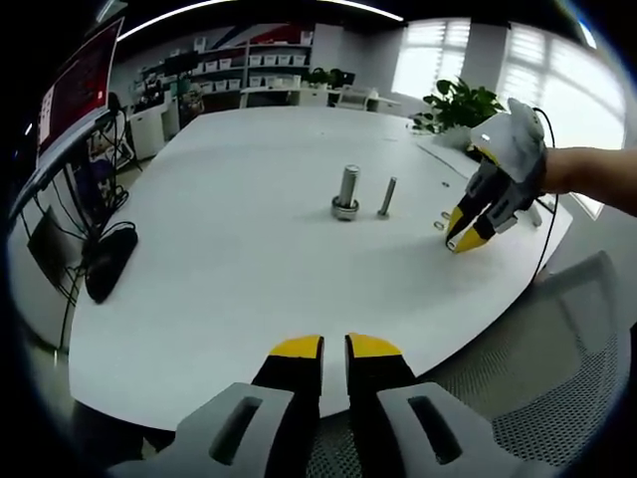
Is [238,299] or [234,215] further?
[234,215]

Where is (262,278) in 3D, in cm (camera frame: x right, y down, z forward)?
(-6.6, 3.5, 19.5)

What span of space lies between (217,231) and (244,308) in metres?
0.11

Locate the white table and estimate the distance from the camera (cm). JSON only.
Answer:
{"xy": [218, 279], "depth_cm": 18.6}

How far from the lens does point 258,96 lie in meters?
3.19

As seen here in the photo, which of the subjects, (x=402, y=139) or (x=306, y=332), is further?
(x=402, y=139)

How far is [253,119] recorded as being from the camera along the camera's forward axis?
26.90 inches

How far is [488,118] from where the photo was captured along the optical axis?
63.1 centimetres

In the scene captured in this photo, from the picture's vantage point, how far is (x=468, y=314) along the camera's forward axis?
0.19 m

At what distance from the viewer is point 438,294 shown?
0.669 ft

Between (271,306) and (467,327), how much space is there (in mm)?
200

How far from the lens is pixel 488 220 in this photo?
20.1 centimetres

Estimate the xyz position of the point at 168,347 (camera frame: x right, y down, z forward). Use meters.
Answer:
(-0.142, 0.092, 0.126)

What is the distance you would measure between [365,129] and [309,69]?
16.194 ft

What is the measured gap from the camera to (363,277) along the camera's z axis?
212 mm

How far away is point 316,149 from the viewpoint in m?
0.45

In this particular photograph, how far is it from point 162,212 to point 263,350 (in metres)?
0.26

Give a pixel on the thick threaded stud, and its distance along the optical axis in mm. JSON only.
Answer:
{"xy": [346, 188], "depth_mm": 250}

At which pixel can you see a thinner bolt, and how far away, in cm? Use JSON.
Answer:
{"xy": [387, 197], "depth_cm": 26.7}
